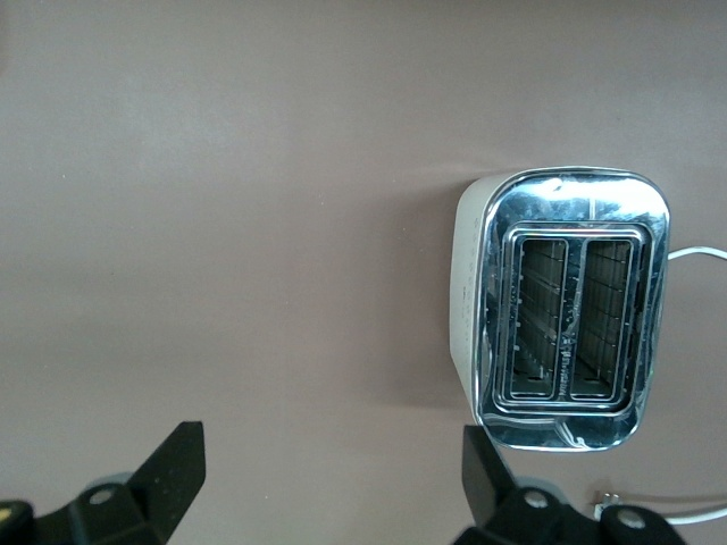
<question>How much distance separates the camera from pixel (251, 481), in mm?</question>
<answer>615</answer>
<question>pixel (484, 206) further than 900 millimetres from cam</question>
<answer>Nope</answer>
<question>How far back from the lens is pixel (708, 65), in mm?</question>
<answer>493</answer>
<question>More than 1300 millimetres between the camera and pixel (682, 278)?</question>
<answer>Nope</answer>
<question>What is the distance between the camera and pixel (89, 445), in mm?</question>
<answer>616</answer>
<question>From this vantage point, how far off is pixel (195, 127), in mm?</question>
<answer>530</answer>
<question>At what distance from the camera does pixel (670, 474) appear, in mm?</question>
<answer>585</answer>
